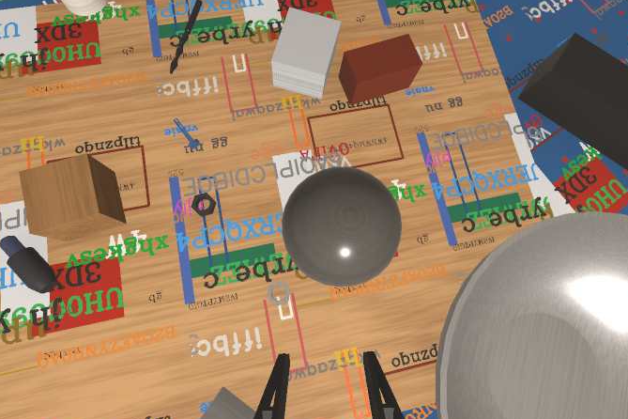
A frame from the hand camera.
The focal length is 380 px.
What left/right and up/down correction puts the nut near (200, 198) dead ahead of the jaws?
7.8 centimeters to the left and 2.6 centimeters up
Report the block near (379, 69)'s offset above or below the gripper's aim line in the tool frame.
10.6 centimeters up
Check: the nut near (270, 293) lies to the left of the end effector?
Yes
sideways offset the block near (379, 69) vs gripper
3.6 centimeters to the right
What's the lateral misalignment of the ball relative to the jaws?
0.8 centimeters to the right
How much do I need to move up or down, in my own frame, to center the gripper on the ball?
3.0 centimeters up
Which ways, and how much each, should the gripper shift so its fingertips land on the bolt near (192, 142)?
8.5 centimeters to the left, 6.0 centimeters up and 13.1 centimeters forward
